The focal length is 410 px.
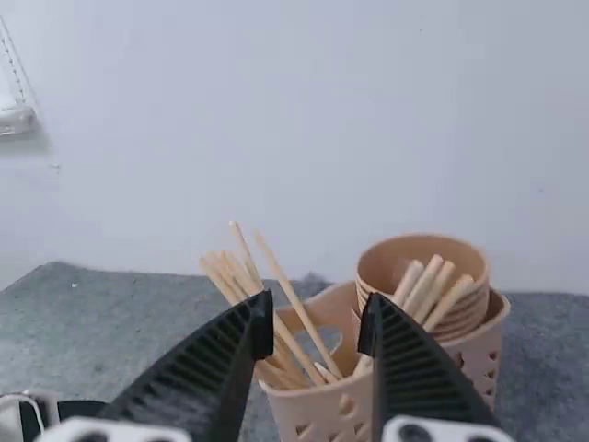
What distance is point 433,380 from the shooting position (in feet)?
0.288

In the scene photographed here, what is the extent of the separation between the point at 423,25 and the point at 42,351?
570 millimetres

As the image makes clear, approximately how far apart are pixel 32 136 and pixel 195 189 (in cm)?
25.8

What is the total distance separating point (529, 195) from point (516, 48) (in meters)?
0.156

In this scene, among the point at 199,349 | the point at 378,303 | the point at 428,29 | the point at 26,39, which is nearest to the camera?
the point at 199,349

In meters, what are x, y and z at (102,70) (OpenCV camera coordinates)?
(-0.251, -0.189, 0.522)

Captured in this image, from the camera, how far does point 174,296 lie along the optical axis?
56.4cm

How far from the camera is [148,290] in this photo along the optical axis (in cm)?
58.9

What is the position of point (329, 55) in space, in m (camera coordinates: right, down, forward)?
(0.028, -0.177, 0.444)

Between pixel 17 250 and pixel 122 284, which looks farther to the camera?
pixel 17 250

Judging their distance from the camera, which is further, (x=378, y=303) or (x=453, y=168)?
(x=453, y=168)

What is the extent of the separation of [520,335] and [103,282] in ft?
1.842

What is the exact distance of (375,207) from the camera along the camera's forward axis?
522 mm

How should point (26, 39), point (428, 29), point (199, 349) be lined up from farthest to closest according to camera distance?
1. point (26, 39)
2. point (428, 29)
3. point (199, 349)

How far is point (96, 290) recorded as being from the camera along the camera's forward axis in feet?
2.011

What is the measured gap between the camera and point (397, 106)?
1.478ft

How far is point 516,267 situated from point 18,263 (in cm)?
83.9

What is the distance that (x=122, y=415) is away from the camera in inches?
3.08

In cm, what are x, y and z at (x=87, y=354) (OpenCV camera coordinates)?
(-25.4, 15.7, 49.3)

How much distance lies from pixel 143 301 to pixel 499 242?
46.5 cm

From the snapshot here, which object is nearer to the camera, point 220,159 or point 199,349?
point 199,349

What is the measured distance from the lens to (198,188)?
1.898ft

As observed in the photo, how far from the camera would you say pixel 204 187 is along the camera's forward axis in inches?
22.64
